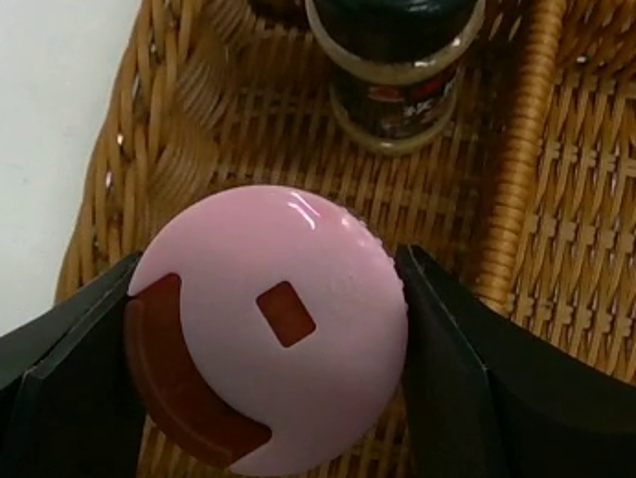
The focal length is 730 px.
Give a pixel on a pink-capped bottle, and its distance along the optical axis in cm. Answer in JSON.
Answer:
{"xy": [295, 273], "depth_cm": 11.6}

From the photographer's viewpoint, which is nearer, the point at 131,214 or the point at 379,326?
the point at 379,326

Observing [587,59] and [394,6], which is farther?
[587,59]

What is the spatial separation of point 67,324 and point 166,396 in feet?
0.078

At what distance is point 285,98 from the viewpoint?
0.237 metres

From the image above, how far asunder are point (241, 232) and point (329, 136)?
123mm

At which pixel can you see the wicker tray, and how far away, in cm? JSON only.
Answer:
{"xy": [179, 92], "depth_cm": 19.9}

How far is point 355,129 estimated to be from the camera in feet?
0.720

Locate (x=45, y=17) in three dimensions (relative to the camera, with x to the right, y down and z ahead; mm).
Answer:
(-102, -82, 259)

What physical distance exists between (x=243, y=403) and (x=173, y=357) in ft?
0.045

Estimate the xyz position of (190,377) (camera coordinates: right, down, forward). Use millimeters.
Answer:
(-21, 22, 119)

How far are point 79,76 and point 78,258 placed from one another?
9.8 centimetres

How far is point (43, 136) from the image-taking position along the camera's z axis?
254mm

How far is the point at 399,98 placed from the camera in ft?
0.581

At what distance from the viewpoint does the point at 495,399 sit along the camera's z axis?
7.4cm

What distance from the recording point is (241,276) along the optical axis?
117 mm

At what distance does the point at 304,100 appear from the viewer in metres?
0.237

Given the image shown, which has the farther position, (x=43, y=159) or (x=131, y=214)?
(x=43, y=159)

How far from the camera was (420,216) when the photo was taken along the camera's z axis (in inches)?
9.14
